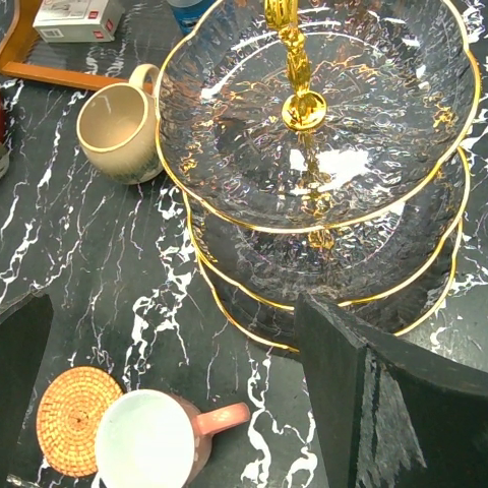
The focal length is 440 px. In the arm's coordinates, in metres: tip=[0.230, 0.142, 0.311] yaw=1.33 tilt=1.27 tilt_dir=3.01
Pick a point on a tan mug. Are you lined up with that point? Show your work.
Tan mug: at (115, 126)
Going straight down, the gripper lands at: (287, 376)
Gap right in the image ≈ -0.160 m
Gap up in the image ≈ 0.274 m
Image right, in the arm's axes = (cos(yaw), sin(yaw)) = (cos(1.33), sin(1.33)) = (0.238, 0.971)
Image up, in the arm's axes = (-sin(yaw), cos(yaw)) = (-0.971, 0.238)
Move = gap right × image right + gap up × image up = -0.160 × (0.238, 0.971) + 0.274 × (-0.971, 0.238) = (-0.304, -0.090) m
Goal = tip + move = (0.230, 0.142) + (-0.304, -0.090) = (-0.074, 0.052) m
Distance to move = √((-0.304)² + (-0.090)²) = 0.317 m
Lined up (within 0.02 m)? 0.317 ≥ 0.02, so no
